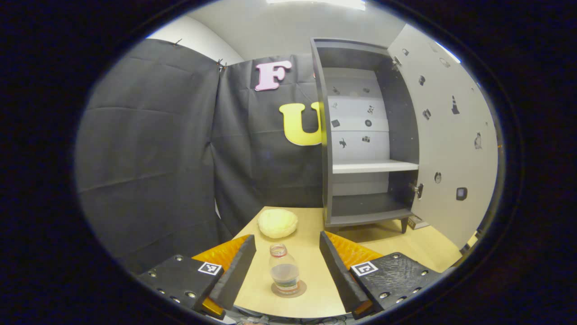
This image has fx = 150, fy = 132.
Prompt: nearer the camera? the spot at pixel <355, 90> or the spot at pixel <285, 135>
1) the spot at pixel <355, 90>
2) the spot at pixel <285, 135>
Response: 1

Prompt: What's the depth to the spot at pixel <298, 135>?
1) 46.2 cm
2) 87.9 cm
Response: 2

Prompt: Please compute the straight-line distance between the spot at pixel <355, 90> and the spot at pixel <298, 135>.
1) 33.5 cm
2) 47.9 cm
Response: 2

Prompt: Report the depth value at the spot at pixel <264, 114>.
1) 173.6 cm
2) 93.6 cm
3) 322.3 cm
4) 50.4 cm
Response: 2

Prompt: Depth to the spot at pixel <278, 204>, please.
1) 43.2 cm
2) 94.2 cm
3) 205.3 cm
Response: 2

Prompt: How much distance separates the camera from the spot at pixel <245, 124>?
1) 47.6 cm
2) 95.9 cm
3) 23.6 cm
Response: 2

